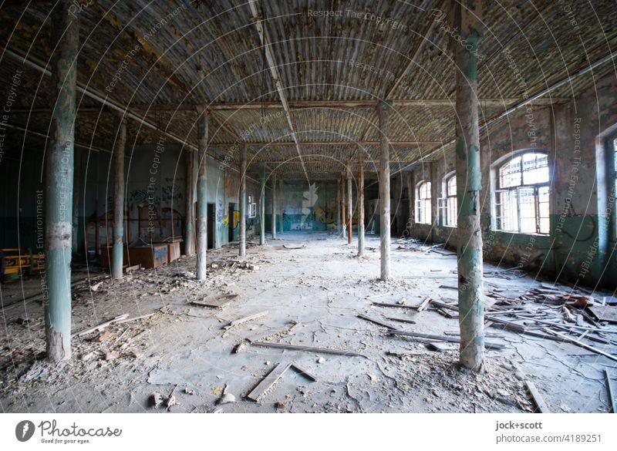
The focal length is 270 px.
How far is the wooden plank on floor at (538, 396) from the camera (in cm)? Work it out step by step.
Opposite edges: (526, 380), (545, 413)
Real size ≈ 39.6 cm
Apparent size = √((545 − 526)² + (413 − 380)²) = 38 px
Depth = focal length × real size / apparent size = 270 × 39.6 / 38 = 281.4 cm
